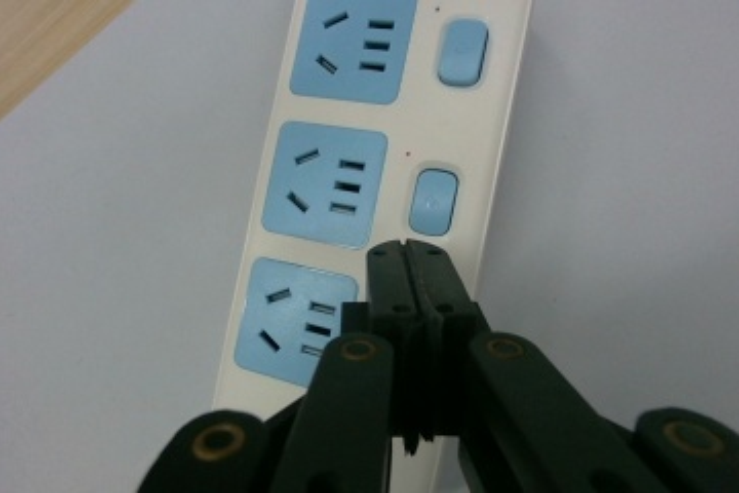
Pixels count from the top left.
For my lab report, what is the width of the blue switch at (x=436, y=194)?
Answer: approx. 0.011 metres
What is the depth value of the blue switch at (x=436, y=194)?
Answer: approx. 0.123 metres
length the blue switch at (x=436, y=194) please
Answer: approx. 0.018 metres
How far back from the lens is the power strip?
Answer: approx. 0.127 metres
